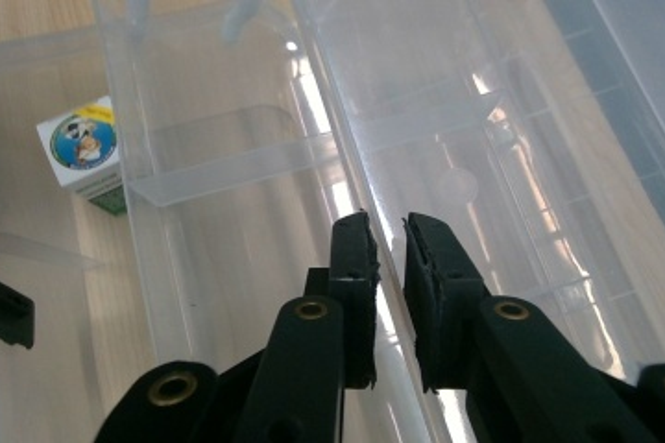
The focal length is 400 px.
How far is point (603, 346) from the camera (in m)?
0.278
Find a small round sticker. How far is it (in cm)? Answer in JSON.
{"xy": [84, 135], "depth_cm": 23.1}
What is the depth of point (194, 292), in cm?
27.2
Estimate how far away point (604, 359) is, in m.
0.276
